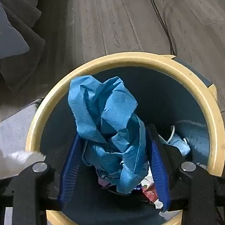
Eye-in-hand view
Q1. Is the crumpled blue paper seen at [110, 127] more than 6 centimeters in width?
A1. no

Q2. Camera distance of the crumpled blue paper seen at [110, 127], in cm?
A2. 10.1 centimeters

